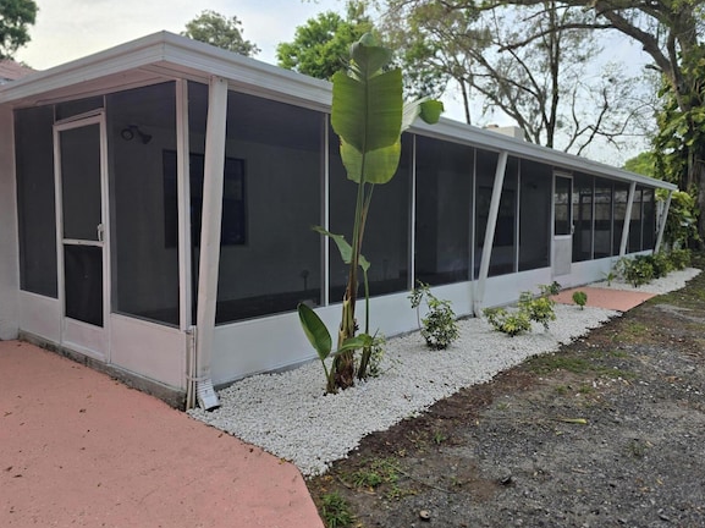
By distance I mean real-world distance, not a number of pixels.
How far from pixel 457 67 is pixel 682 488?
2205 cm

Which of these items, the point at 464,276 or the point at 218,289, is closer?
the point at 218,289

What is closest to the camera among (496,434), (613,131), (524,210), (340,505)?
(340,505)

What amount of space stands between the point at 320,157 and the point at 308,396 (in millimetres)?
2084

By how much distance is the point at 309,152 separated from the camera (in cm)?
439

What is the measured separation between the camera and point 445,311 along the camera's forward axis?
207 inches

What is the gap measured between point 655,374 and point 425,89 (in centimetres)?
2227

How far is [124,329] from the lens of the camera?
12.8 feet

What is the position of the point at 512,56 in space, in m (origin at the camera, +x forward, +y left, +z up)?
(21.93, -6.92, 8.97)

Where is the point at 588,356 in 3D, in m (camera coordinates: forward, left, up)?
(5.19, -2.40, -0.94)

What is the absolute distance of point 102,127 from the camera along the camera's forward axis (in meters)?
3.97

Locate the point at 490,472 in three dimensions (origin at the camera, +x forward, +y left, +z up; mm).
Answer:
(2813, -763, -1153)

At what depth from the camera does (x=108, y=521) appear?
225cm

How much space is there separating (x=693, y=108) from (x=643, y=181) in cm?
604

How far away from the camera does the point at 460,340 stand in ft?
18.2

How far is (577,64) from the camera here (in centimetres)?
2234

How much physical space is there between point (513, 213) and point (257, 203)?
4.82 m

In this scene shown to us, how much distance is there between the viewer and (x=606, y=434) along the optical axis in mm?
3318

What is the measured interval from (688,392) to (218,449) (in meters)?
3.71

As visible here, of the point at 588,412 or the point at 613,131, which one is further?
the point at 613,131

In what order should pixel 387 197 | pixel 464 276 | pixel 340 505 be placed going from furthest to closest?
pixel 464 276 → pixel 387 197 → pixel 340 505

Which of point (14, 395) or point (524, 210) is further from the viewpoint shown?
point (524, 210)

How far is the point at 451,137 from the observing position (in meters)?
5.59
